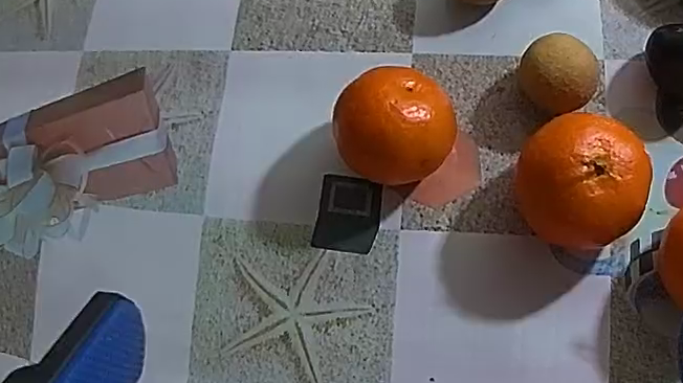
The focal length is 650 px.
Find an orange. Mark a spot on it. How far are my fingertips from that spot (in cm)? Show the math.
Where the fingertips would meet: at (403, 277), depth ≈ 13.1 cm
Orange: at (582, 169), depth ≈ 17.0 cm
Ahead = object depth − fingertip depth = 17.0 − 13.1 = 3.9 cm
Right of the fingertips ≈ 4.8 cm
Down from the fingertips ≈ -1.9 cm
Straight-line distance = √(ahead² + right² + down²) = √(3.9² + 4.8² + (-1.9)²) = 6.5 cm
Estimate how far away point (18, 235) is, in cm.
21.2
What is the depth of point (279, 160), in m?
0.213
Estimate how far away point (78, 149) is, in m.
0.222
